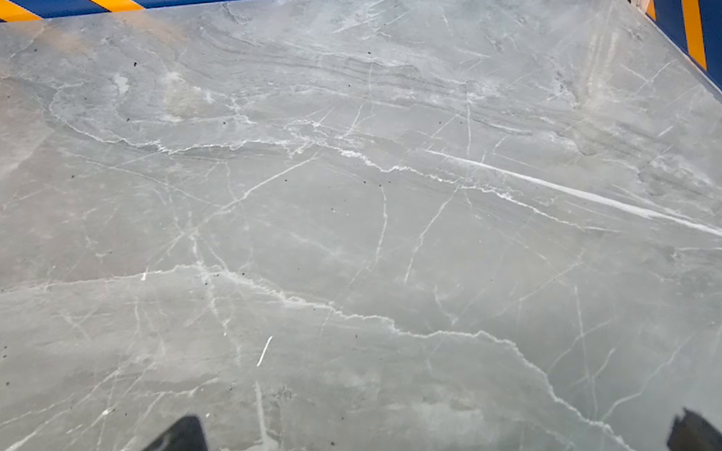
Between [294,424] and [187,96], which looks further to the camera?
[187,96]

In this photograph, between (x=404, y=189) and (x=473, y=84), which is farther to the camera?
(x=473, y=84)

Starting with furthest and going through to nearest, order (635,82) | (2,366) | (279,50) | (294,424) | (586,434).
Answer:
(279,50) > (635,82) > (2,366) > (294,424) > (586,434)

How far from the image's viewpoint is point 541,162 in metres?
0.248

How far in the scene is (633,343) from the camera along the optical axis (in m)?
0.183

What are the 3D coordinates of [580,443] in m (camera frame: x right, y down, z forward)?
(0.080, 0.073, 0.166)

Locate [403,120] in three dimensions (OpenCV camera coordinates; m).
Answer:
(0.027, -0.061, 0.282)

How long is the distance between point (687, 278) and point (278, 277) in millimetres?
187

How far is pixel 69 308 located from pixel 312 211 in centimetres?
10.9

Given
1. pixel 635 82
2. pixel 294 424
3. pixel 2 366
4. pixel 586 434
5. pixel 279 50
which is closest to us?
pixel 586 434

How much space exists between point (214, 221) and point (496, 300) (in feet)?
0.472

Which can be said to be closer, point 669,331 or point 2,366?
point 669,331

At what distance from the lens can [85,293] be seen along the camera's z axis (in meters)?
0.236

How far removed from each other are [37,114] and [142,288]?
0.162m

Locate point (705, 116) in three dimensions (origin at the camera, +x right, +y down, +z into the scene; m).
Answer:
(0.214, -0.063, 0.253)

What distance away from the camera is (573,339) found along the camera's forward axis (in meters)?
0.187

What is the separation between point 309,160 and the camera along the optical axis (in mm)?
270

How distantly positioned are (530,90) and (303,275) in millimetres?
181

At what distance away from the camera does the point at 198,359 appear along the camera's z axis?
0.208 m

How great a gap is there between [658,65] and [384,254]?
235mm

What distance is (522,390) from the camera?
18.0 cm

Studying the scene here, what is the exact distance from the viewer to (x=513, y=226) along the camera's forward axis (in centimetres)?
22.5

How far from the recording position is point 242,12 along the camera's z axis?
0.382 m
